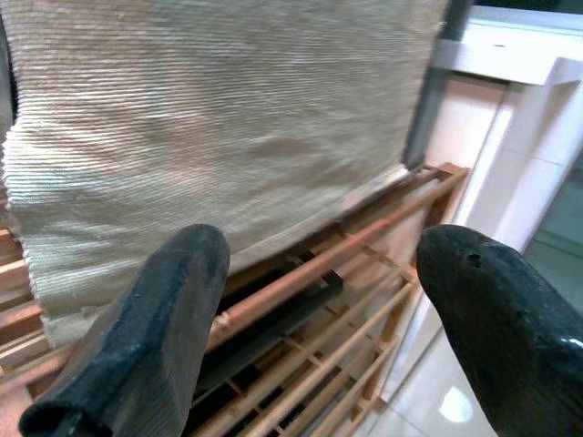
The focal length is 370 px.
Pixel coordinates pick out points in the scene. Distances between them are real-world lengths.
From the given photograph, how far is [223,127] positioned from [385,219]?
23.4cm

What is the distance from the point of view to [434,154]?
22.45 inches

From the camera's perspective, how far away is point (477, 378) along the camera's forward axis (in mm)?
77

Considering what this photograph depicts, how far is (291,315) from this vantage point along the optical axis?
449 mm

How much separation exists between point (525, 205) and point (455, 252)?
106.1 cm

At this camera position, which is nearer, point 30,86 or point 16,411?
point 30,86

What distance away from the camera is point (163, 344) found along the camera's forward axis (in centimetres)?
5.9

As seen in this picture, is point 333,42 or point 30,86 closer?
point 30,86

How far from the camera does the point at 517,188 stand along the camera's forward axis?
962 mm

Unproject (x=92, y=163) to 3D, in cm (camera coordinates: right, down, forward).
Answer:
(-7.9, -2.0, 14.4)

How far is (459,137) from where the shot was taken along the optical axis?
0.542 m

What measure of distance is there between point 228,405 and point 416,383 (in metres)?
0.725

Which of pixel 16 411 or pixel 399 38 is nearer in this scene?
pixel 16 411

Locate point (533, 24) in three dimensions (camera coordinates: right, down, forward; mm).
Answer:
(584, -464, 892)

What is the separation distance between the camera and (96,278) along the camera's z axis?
16.5 centimetres

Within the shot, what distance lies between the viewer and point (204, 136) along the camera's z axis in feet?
0.571

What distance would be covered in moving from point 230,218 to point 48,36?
4.52 inches

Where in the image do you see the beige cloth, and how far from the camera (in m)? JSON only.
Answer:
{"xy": [210, 119], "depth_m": 0.173}
